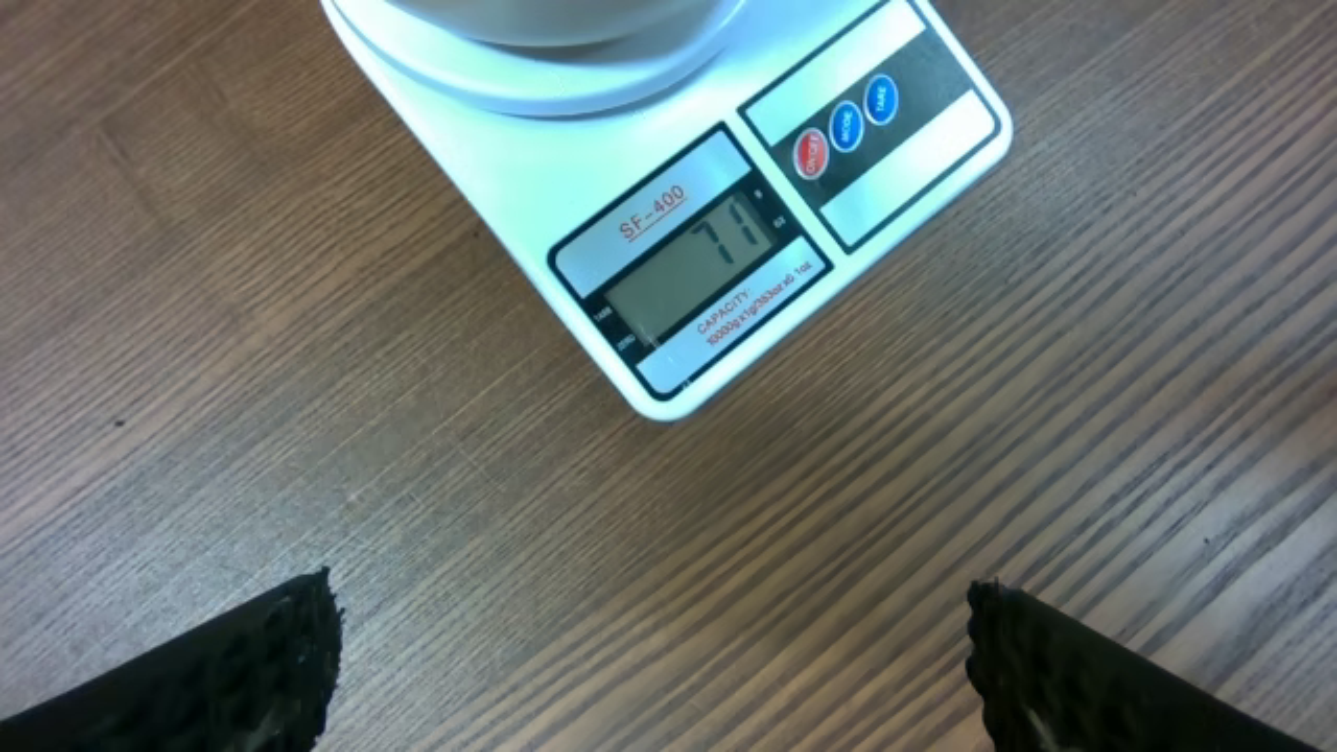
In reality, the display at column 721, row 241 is 20 mm wide.
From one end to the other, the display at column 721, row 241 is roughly 51 mm.
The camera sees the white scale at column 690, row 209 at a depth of 201 mm.
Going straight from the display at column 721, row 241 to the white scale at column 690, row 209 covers 13 mm.
